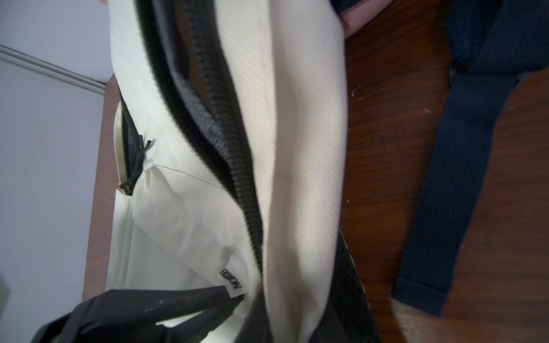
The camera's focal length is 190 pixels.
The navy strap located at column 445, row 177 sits 4.3 inches from the camera.
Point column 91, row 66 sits 25.8 inches from the camera.
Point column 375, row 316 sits 5.4 inches from the camera.
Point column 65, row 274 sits 23.0 inches from the camera.
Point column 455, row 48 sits 4.1 inches from the camera.
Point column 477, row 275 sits 4.2 inches from the camera.
